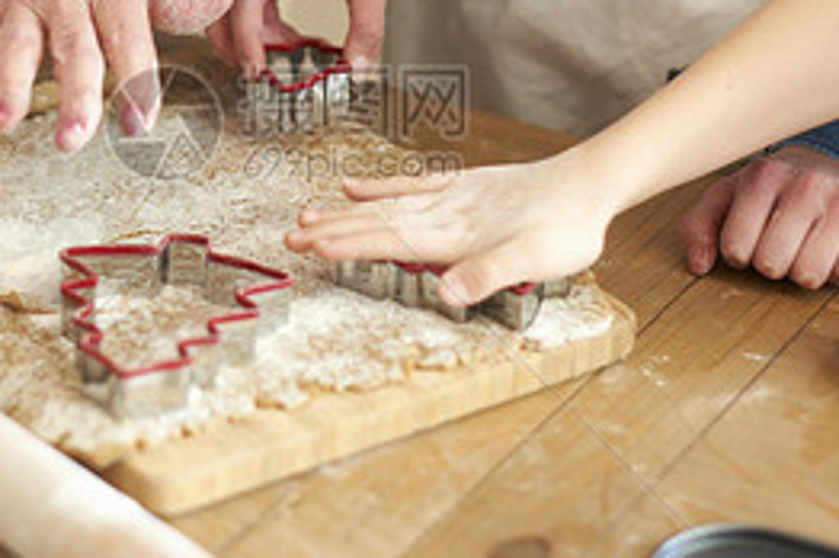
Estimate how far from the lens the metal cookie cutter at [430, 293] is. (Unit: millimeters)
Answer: 1104 millimeters
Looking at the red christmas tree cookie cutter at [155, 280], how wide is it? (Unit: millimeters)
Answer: 99 millimeters
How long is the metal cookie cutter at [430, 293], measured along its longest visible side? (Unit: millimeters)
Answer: 105 millimeters
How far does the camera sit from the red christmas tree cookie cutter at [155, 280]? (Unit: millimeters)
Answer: 1106 millimeters
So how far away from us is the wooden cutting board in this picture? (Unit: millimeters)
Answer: 1015 millimeters
